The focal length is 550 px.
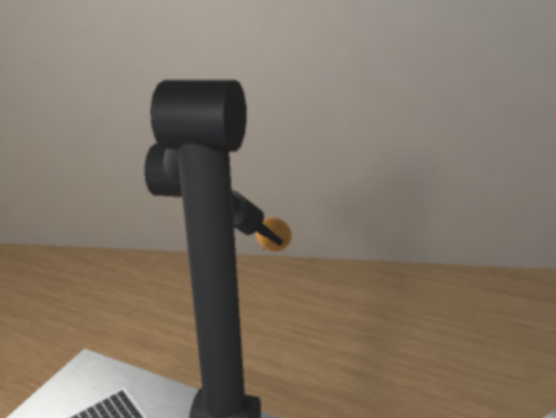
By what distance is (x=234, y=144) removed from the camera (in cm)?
75.3

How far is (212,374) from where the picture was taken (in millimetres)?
878

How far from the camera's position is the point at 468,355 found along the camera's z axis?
103.16 inches

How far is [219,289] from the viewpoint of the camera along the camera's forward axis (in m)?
0.821

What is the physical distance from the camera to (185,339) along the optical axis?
2820 mm

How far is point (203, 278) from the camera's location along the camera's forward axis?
0.815 m

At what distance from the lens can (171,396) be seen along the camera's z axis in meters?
1.260
